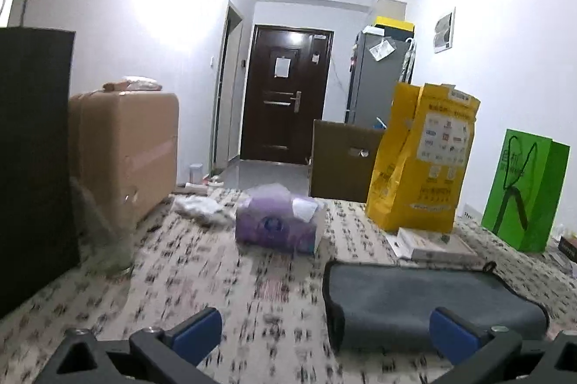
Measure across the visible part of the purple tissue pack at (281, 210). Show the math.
True size ~ 9.7 cm
Edge pixels: (275, 248), (286, 189)
Apparent size = sqrt((286 - 275)**2 + (248 - 189)**2) = 60 px
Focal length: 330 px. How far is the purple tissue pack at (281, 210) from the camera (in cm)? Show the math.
Distance from the camera = focal length * true size / apparent size = 330 * 9.7 / 60 = 53.3 cm
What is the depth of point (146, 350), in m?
0.076
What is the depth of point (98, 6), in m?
1.603
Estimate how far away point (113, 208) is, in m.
0.383
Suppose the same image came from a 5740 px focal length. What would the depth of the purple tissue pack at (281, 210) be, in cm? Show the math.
Distance from the camera = focal length * true size / apparent size = 5740 * 9.7 / 60 = 928.0 cm
